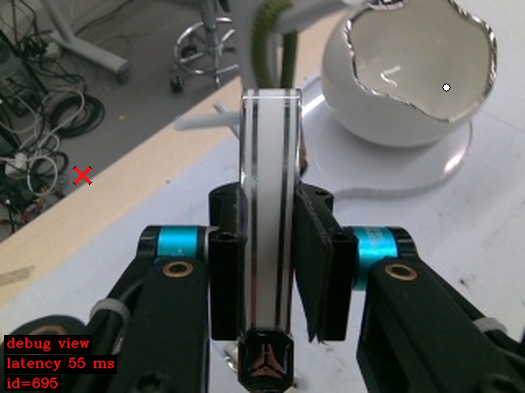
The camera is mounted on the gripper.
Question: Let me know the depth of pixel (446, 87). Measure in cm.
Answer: Approx. 33.5 cm.

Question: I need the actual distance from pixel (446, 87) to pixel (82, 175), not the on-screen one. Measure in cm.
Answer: Approx. 118.5 cm.

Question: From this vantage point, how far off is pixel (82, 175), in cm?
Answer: Approx. 120.7 cm.

